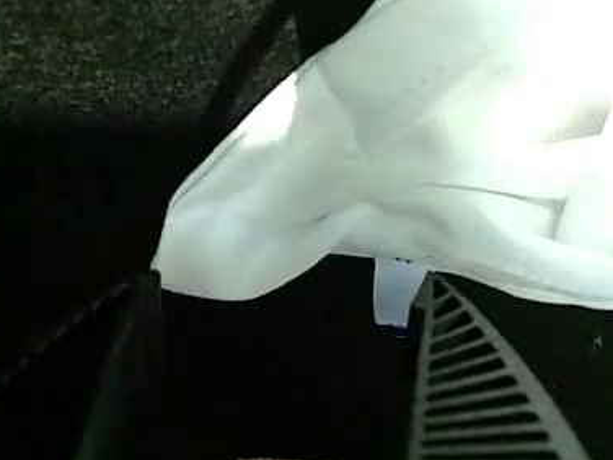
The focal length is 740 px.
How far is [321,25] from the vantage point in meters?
0.138

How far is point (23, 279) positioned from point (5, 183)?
0.031 m

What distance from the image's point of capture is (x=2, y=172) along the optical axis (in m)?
0.152

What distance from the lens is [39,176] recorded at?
0.507 ft

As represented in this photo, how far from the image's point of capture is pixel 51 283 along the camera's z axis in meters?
0.177

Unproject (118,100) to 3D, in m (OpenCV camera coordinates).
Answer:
(-0.037, -0.026, 0.144)

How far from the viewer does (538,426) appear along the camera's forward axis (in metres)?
0.094

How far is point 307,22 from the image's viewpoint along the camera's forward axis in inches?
5.41

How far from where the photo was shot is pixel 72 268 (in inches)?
6.88

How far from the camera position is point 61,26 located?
0.131 m

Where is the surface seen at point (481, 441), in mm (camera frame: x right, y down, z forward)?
(21, 25, 92)

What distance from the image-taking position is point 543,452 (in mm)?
90

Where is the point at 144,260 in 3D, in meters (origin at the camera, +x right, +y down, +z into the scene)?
(-0.039, 0.007, 0.176)
